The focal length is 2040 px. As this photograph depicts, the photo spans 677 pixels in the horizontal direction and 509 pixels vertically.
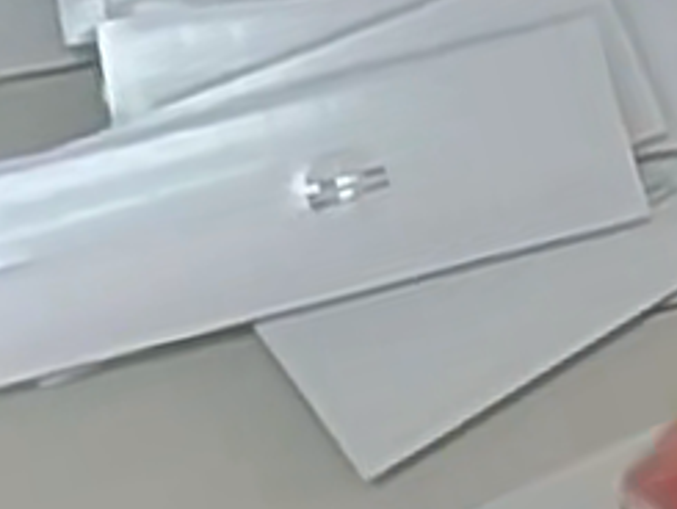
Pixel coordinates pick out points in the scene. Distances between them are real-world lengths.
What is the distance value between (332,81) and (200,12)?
0.110 ft

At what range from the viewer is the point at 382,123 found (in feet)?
1.37

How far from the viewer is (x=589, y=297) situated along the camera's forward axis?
408mm

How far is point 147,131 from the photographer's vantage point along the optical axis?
42.0 centimetres

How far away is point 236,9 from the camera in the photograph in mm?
434

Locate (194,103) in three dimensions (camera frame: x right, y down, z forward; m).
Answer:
(-0.029, -0.031, 0.422)

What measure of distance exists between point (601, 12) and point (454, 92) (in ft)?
0.12

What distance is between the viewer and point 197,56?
0.43m

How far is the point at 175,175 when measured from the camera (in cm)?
41.5

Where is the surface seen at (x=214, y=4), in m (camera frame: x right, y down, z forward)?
(-0.026, -0.052, 0.434)

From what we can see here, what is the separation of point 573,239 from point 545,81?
33 millimetres

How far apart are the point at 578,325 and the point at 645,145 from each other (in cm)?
4.2

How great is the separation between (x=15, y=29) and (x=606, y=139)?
0.437ft

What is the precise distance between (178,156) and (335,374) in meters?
0.06

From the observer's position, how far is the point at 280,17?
1.418 ft

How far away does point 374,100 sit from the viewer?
1.371ft

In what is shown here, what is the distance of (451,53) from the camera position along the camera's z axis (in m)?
0.42

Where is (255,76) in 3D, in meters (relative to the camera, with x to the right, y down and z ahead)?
(-0.017, -0.037, 0.425)
